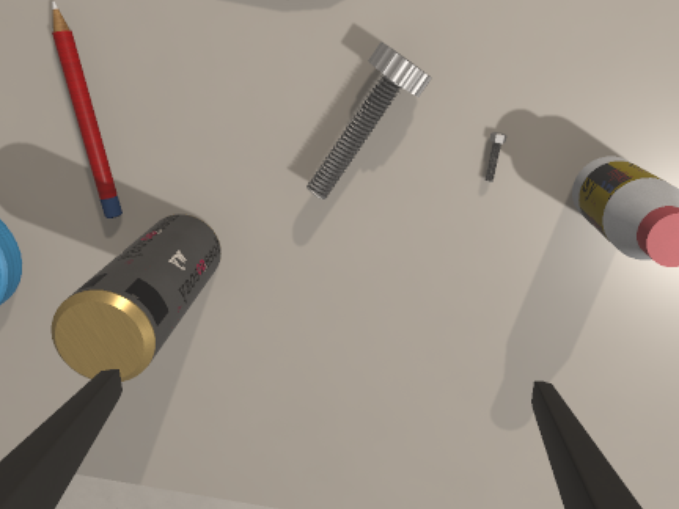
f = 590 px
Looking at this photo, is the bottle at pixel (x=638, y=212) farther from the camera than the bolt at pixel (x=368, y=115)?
No
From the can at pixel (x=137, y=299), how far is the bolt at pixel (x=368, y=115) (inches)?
~6.7 in
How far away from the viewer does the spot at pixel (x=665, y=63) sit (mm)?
~357 mm
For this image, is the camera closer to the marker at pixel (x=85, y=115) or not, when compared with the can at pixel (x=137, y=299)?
No
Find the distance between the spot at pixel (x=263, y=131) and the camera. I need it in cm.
~39.4 cm
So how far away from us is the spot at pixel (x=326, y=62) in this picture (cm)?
~37.4 cm
